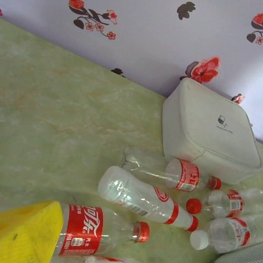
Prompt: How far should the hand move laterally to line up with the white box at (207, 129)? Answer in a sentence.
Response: To line the gripper up with the white box at (207, 129), it needs to move 9.3 cm right.

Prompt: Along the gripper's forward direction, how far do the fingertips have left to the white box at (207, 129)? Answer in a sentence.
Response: For the fingertips to be even with the white box at (207, 129), the arm must advance 37.1 cm.

